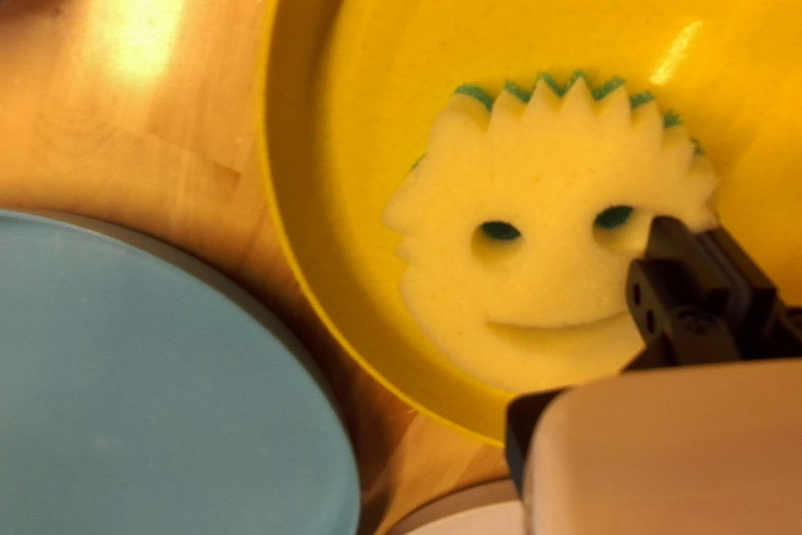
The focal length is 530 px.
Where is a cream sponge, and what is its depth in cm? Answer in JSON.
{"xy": [555, 164], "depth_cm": 14.5}
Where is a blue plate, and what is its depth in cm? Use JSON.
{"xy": [173, 435], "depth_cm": 24.7}
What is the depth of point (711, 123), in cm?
17.8
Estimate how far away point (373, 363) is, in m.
0.20
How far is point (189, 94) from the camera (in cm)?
17.8
